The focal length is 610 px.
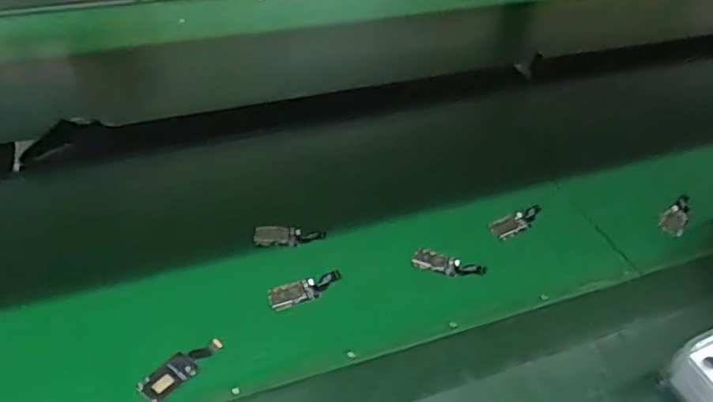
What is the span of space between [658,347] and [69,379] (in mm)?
425

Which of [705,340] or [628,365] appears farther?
[628,365]

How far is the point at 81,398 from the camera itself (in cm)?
40.2

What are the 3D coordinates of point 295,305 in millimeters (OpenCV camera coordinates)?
(-47, 80, 469)

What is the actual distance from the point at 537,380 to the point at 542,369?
0.011 meters

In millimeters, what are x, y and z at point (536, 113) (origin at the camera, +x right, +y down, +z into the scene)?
(275, -133, 931)

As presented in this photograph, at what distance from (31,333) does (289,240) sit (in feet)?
0.666

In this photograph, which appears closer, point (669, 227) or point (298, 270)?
point (298, 270)

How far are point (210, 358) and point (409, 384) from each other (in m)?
0.139

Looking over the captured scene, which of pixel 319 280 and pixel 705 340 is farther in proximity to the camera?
pixel 319 280

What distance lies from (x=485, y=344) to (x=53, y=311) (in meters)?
0.322

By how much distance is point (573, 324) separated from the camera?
46.1cm

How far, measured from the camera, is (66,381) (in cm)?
41.1

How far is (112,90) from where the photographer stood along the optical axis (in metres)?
1.186

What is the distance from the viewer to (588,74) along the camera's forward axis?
2.908ft

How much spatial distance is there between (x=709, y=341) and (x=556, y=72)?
23.04 inches

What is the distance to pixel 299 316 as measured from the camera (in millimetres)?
465

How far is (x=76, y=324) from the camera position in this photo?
1.465 feet

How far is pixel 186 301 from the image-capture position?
469mm

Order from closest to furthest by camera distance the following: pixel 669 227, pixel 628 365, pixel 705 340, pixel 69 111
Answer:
pixel 705 340
pixel 628 365
pixel 669 227
pixel 69 111

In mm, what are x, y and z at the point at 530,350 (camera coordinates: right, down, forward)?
(126, 108, 441)

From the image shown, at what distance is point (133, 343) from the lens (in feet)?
1.433

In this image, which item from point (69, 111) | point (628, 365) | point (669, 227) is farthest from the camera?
point (69, 111)
